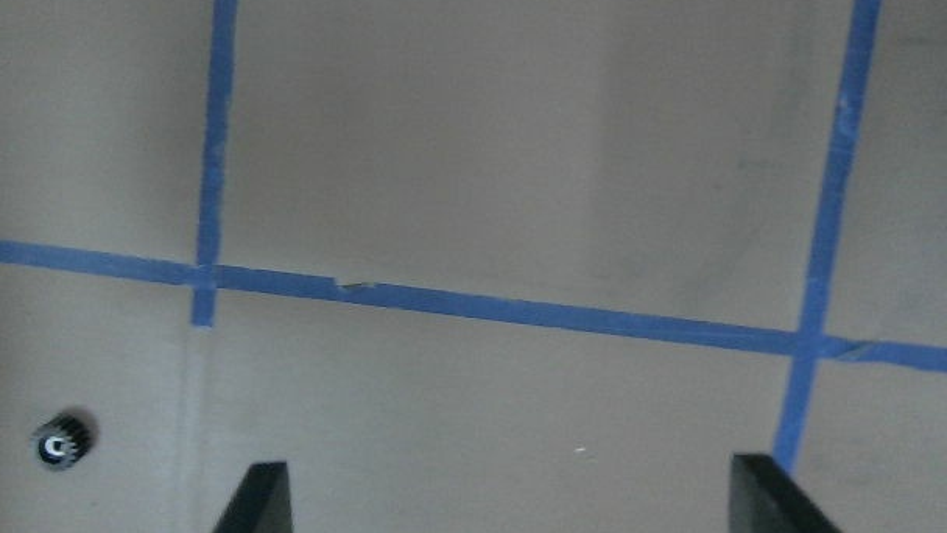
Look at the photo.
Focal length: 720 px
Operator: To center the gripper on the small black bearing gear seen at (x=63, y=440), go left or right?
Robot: left
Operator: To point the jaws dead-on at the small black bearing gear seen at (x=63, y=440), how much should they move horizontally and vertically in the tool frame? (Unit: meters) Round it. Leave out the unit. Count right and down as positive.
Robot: -0.18, 0.05
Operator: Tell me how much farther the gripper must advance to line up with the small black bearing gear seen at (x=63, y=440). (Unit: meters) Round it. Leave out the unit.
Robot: 0.15
